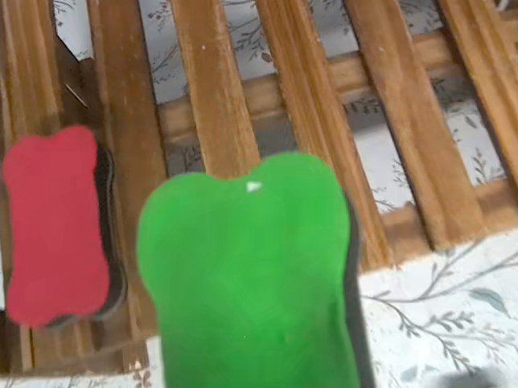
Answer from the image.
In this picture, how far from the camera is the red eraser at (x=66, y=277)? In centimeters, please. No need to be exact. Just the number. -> 20
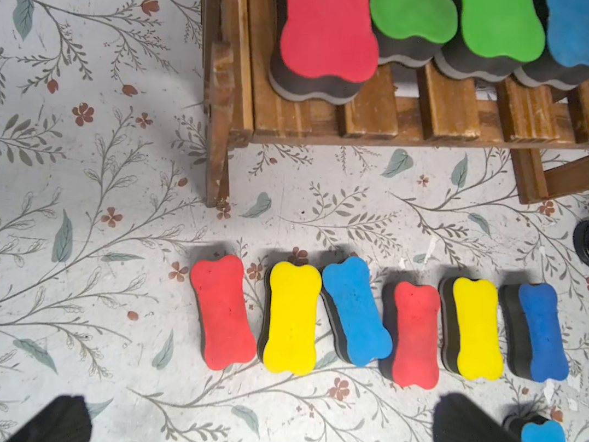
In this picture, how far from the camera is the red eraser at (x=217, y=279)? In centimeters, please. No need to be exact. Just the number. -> 26
